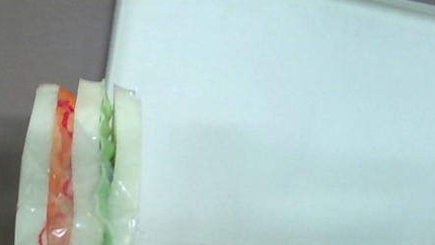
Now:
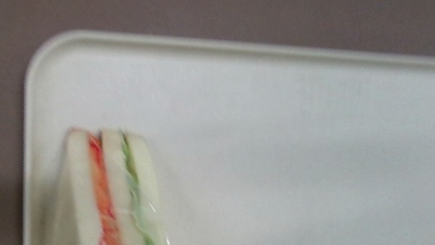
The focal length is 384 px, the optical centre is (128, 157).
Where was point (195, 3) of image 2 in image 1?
out of view
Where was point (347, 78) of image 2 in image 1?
[364, 16]
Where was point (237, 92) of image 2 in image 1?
[275, 13]
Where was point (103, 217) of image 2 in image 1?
moved
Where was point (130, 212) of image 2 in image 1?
moved
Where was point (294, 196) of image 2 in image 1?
[304, 100]
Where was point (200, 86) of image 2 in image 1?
[248, 4]
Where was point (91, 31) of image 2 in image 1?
out of view
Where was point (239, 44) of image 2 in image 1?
out of view
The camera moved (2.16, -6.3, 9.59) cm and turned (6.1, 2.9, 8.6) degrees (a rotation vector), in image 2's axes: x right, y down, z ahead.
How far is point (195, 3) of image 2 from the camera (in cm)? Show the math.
In image 1: out of view, so can't triangulate
Depth by eye ≈ 25.1 cm
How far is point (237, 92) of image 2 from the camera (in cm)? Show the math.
In image 1: (275, 13)
Lens distortion: small
Corrected for the turn = (275, 13) rotated by (-6.1, -2.9, -8.6) degrees = (230, 42)
Parallax in y = 42 − 92 = -50 px
Pixels from centre = 42 − 157 = -115 px
Depth = (focal length × move down − pixels from centre × move ahead) ÷ parallax = (384 × (-6.3) − (-115) × 9.59) ÷ (-50) = (-2419.2 − (-1102.85)) ÷ (-50) = -1316.35 ÷ (-50) = 26.3 cm
